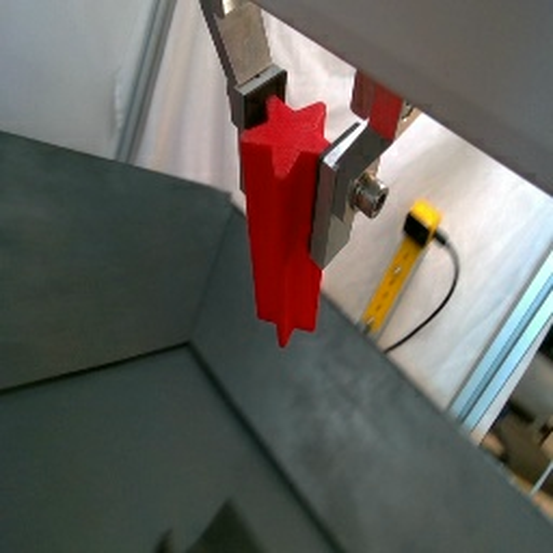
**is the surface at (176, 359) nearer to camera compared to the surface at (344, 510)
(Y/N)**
N

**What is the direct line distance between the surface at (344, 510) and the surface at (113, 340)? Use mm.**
345 mm

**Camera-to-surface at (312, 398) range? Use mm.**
497 mm

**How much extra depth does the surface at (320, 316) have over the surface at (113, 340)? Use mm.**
107 mm

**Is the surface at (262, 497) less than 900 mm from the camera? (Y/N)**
Y

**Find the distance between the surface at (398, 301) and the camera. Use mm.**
586 mm

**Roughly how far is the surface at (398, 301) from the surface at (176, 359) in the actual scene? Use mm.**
379 mm

